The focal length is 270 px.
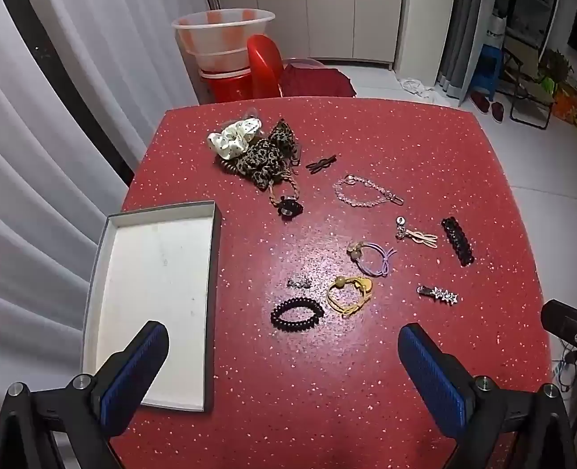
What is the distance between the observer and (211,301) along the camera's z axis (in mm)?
332

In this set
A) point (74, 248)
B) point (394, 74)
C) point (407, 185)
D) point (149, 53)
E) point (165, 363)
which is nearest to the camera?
point (165, 363)

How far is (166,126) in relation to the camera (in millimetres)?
553

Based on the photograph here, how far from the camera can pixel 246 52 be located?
983 mm

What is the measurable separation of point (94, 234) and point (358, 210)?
59.0 cm

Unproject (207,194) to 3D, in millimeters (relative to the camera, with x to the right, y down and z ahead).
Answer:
(-133, -67, 437)

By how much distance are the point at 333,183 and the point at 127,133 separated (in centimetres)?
61.1

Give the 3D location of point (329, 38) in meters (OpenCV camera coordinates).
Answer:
(0.272, -1.258, 1.409)

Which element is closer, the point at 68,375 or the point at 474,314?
the point at 474,314

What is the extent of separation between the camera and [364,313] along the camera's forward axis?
0.327 metres

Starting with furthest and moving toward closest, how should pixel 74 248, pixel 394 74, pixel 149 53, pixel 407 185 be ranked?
pixel 394 74 > pixel 149 53 > pixel 74 248 > pixel 407 185

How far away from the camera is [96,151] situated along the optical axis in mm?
516

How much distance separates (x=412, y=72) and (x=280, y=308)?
1805 millimetres

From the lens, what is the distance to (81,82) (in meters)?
0.450

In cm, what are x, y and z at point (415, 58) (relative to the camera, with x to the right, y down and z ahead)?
(81.2, -112.3, 132.9)

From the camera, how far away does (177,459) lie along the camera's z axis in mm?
242

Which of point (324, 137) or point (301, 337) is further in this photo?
point (324, 137)

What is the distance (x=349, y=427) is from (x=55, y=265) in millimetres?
585

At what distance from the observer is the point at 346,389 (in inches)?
11.15

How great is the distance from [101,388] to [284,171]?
418 millimetres

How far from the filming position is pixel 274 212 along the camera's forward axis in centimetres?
41.0

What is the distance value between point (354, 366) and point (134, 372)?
0.928 ft

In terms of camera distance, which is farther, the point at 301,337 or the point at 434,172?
the point at 434,172
